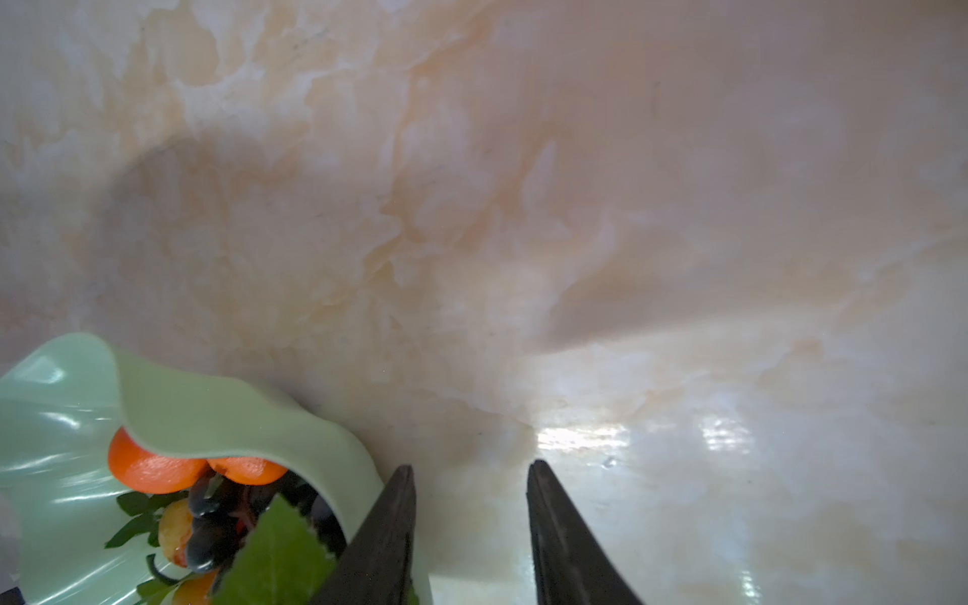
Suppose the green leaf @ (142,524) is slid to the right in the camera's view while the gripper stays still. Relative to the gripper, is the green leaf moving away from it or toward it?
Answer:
Toward it
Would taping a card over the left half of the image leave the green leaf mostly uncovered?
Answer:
No
